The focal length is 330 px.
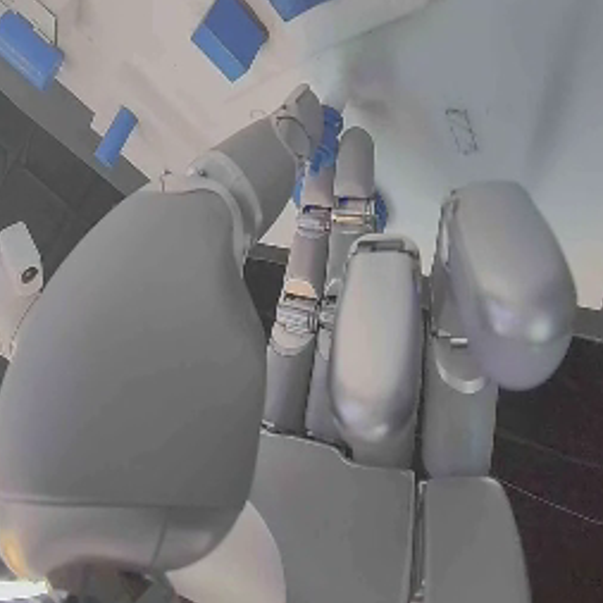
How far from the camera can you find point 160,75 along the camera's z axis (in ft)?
0.50

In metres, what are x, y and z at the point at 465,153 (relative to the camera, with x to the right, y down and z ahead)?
(0.062, -0.041, 0.108)

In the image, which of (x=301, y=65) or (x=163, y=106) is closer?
(x=301, y=65)

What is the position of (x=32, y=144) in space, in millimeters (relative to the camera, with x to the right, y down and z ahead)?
(-987, -447, 857)

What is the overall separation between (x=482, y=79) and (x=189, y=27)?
0.381 feet

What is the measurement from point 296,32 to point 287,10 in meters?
0.03

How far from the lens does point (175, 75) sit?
0.15 meters

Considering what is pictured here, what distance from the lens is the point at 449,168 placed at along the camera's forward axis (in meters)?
0.12

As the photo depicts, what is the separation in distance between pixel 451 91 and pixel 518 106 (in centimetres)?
2.2

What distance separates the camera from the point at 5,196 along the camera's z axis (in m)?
0.81

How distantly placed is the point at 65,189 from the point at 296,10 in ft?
4.16

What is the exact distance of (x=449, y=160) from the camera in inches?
4.50

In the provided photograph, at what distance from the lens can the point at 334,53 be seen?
0.322 feet

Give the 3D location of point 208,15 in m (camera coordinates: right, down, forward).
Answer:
(-0.028, -0.074, 0.085)

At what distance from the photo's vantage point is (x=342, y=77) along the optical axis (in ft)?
0.35

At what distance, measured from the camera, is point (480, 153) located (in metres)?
0.10

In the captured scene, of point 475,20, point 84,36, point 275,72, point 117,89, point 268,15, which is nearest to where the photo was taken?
point 475,20

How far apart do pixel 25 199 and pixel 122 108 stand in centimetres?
108.7

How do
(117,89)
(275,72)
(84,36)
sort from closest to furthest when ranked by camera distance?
(275,72)
(84,36)
(117,89)

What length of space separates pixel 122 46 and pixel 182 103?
1.88 inches

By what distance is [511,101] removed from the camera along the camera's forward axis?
3.22 inches

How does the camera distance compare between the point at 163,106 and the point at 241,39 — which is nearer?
the point at 241,39
